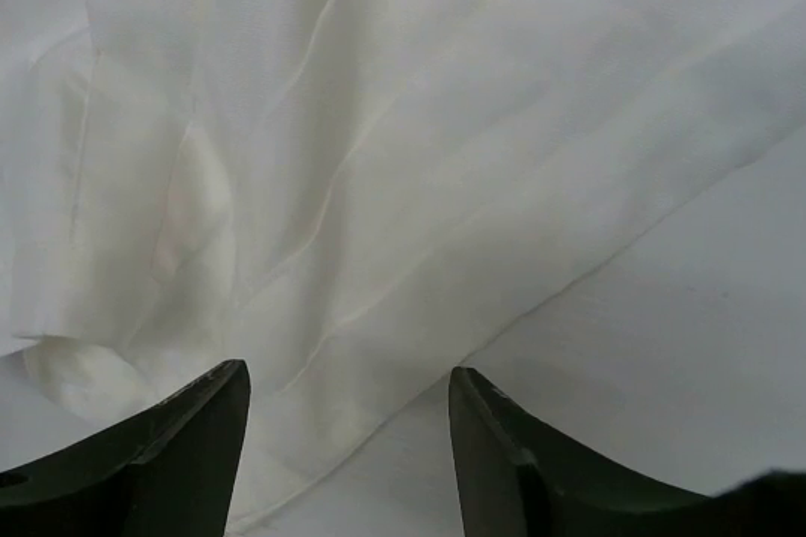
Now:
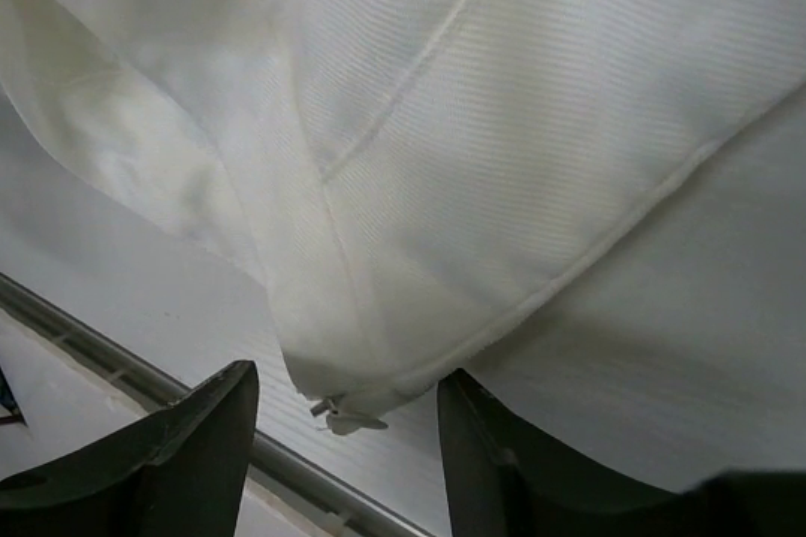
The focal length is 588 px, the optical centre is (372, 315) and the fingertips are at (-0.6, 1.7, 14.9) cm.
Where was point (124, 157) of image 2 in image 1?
[82, 388]
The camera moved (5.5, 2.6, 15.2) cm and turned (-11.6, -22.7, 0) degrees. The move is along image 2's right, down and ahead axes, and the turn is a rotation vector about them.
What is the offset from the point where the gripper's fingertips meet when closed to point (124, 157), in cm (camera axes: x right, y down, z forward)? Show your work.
Match in image 1: (82, 388)
Lens distortion: small
Without the rotation = (82, 388) rotated by (11.6, 22.7, 0) degrees = (337, 266)
Disparity in x = 337 − 124 = 213 px
Pixels from centre = 337 − 372 = -35 px
Depth = (focal length × move right − pixels from centre × move ahead) ÷ disparity = (588 × 5.5 − (-35) × 15.2) ÷ 213 = (3234 − (-532)) ÷ 213 = 3766 ÷ 213 = 17.7 cm
Right of the camera = (x − centre x) × depth ÷ focal length = (124 − 372) × 17.7 ÷ 588 = -7.5 cm
Down from the camera = (y − centre y) × depth ÷ focal length = (157 − 315) × 17.7 ÷ 588 = -4.8 cm
Offset = (right, down, depth) − fingertips = (-7.5, -4.8, 17.7) − (-0.6, 1.7, 14.9) = (-6.9, -6.5, 2.8) cm
Between the fingers? no
